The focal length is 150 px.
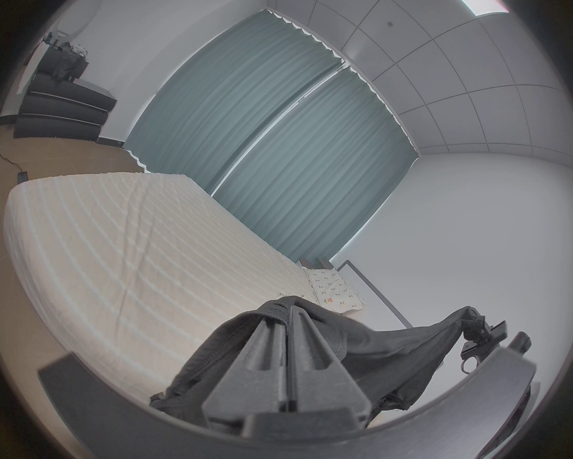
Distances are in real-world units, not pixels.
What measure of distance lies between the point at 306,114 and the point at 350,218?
4.814ft

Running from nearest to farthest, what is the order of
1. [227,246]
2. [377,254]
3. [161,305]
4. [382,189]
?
[161,305]
[227,246]
[377,254]
[382,189]

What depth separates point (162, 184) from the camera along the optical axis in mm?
856

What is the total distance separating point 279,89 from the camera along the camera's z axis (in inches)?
57.60

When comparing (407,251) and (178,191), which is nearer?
(178,191)

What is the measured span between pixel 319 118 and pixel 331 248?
173.0 cm

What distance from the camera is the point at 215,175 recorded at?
5.535ft

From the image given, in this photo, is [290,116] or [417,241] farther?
[290,116]

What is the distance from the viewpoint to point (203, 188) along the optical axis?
170.8 cm

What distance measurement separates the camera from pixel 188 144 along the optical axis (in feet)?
5.02

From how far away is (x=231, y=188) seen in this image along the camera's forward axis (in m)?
1.76

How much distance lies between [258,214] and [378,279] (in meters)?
1.52

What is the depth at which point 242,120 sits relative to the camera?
1.54m

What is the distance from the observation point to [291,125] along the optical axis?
1621mm

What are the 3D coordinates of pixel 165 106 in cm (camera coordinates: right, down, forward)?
(-152.1, -155.8, 131.5)

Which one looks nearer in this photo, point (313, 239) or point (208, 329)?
point (208, 329)

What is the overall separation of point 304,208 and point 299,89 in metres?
1.51

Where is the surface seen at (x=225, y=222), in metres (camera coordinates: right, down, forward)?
(-0.498, -0.059, 1.244)

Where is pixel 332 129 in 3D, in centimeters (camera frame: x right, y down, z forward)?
(59.0, -124.3, 167.9)

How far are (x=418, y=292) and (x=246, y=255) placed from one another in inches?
54.14

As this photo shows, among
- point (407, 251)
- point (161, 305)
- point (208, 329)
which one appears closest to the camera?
point (161, 305)

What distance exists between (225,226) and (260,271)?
1.491 ft

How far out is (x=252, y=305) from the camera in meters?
0.68
